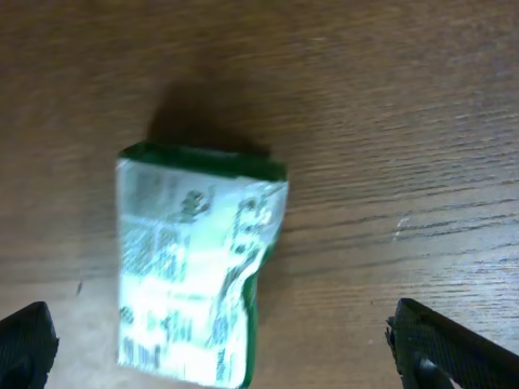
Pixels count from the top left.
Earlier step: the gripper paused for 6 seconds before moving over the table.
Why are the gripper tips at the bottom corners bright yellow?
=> They aren't yellow; they're black.
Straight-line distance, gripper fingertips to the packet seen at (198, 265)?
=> 25 mm
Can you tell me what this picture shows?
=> A small shiny green and silvery-white packet lies on a dark brown wood-grain surface, with two black gripper tips at the bottom corners.
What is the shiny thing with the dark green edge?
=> A small glossy packet
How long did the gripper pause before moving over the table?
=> 6 seconds
